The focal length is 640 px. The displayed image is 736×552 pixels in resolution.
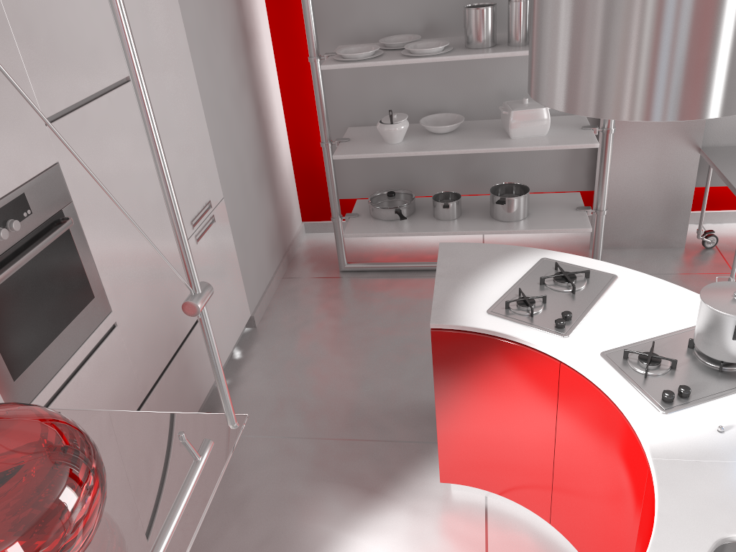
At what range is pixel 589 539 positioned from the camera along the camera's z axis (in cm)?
216

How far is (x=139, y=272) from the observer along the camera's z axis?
261 centimetres

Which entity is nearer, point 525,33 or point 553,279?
point 553,279

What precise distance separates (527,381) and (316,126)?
9.60 feet

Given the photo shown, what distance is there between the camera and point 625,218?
13.6 feet

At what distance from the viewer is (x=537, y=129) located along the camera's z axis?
3.60 metres

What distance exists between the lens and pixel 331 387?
333cm

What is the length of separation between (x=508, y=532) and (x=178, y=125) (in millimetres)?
2263

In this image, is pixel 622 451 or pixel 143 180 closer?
pixel 622 451

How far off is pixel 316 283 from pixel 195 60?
1677 millimetres

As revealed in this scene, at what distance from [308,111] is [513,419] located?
9.62ft

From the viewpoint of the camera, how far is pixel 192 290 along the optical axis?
0.66m

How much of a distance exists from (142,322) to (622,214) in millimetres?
3052

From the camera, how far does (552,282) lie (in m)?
2.33

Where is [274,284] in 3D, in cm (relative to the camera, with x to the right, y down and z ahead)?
(-62, 5, 422)

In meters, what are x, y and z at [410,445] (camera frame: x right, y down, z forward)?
(0.20, 0.78, 2.92)

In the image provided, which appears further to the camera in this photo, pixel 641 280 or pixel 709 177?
pixel 709 177

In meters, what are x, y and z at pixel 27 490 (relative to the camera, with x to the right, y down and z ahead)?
(-0.28, 0.18, 0.53)

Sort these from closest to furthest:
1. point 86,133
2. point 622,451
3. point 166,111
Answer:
point 622,451, point 86,133, point 166,111

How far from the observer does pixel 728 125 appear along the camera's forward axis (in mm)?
3837

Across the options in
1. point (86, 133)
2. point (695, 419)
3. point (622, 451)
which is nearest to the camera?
point (695, 419)

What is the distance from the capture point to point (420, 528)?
2526 mm

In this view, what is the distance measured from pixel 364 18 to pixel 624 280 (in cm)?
238
